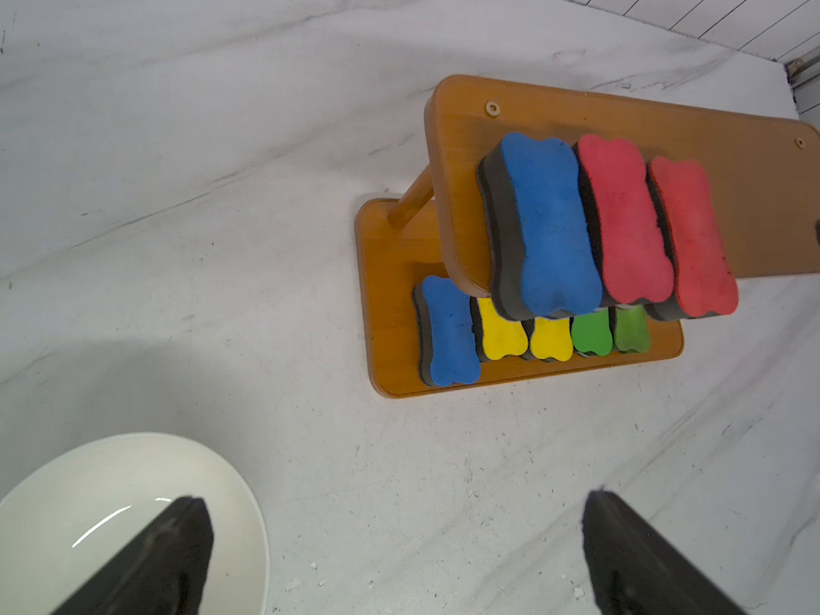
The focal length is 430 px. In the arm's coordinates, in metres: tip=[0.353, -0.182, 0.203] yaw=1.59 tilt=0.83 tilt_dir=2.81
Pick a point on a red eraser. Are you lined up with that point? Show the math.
Red eraser: at (638, 272)
Where the gripper would land if lowered straight down: (277, 444)
Offset right in the image ~ 0.118 m
Offset up in the image ~ 0.070 m
Image right, in the arm's axes = (cos(yaw), sin(yaw)) = (cos(1.59), sin(1.59)) = (-0.019, 1.000)
Image up, in the arm's axes = (-sin(yaw), cos(yaw)) = (-1.000, -0.019)
Move = offset right * image right + offset up * image up = 0.118 * (-0.019, 1.000) + 0.070 * (-1.000, -0.019) = (-0.072, 0.117) m
Target = tip + move = (0.353, -0.182) + (-0.072, 0.117) = (0.281, -0.065) m
Distance to move = sqrt((-0.072)**2 + 0.117**2) = 0.137 m
Lined up (within 0.02 m)? 0.137 >= 0.02, so no
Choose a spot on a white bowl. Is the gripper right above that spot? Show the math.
White bowl: at (19, 545)
Where the gripper would land if lowered straight down: (277, 444)
Offset right in the image ~ -0.114 m
Offset up in the image ~ -0.034 m
Image right, in the arm's axes = (cos(yaw), sin(yaw)) = (cos(1.59), sin(1.59)) = (-0.019, 1.000)
Image up, in the arm's axes = (-sin(yaw), cos(yaw)) = (-1.000, -0.019)
Move = offset right * image right + offset up * image up = -0.114 * (-0.019, 1.000) + (-0.034) * (-1.000, -0.019) = (0.036, -0.113) m
Target = tip + move = (0.353, -0.182) + (0.036, -0.113) = (0.389, -0.295) m
Distance to move = sqrt(0.036**2 + (-0.113)**2) = 0.119 m
Lined up (within 0.02 m)? 0.119 >= 0.02, so no
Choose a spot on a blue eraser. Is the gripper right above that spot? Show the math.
Blue eraser: at (449, 364)
Where the gripper would land if lowered straight down: (277, 444)
Offset right in the image ~ 0.104 m
Offset up in the image ~ 0.046 m
Image right, in the arm's axes = (cos(yaw), sin(yaw)) = (cos(1.59), sin(1.59)) = (-0.019, 1.000)
Image up, in the arm's axes = (-sin(yaw), cos(yaw)) = (-1.000, -0.019)
Move = offset right * image right + offset up * image up = 0.104 * (-0.019, 1.000) + 0.046 * (-1.000, -0.019) = (-0.048, 0.103) m
Target = tip + move = (0.353, -0.182) + (-0.048, 0.103) = (0.305, -0.079) m
Distance to move = sqrt((-0.048)**2 + 0.103**2) = 0.114 m
Lined up (within 0.02 m)? 0.114 >= 0.02, so no
